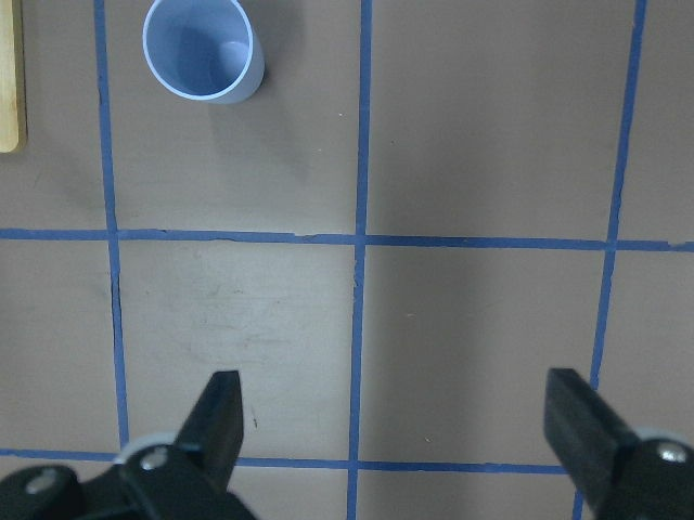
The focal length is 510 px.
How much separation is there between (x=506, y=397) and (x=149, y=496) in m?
0.48

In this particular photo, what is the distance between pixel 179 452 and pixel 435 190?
0.41m

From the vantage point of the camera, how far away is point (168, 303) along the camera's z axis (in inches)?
19.90

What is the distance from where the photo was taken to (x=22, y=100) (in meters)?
0.47

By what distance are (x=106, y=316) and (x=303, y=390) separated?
21.1cm

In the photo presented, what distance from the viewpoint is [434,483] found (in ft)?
1.76

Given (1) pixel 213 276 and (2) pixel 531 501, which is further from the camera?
(2) pixel 531 501

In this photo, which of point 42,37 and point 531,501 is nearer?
point 42,37

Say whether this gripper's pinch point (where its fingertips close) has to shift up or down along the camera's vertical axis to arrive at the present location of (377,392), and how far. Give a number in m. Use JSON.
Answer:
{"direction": "down", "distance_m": 0.099}

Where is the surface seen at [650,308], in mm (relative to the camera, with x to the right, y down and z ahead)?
(289, 49, 497)

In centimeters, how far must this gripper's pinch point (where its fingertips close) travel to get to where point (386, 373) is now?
36.5

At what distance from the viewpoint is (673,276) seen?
0.49 m

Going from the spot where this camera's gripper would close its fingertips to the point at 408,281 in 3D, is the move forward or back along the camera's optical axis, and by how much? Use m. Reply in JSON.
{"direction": "forward", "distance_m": 0.338}

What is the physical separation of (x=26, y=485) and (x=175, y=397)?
0.46 m

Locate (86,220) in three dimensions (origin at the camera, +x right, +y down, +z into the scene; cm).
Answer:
(-26.2, -3.7, 49.1)

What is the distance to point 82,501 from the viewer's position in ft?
0.31

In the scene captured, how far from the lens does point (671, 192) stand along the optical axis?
1.562 ft

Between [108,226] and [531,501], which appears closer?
[108,226]

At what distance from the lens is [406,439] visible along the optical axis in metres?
0.53

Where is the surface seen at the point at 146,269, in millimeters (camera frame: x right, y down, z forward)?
(-206, 11, 499)

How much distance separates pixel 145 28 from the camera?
0.36m

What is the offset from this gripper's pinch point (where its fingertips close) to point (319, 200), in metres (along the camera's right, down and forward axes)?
(-0.046, -0.094, 0.325)

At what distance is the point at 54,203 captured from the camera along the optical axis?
489mm

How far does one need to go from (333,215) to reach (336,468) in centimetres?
26.8

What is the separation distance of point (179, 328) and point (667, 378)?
1.622 ft
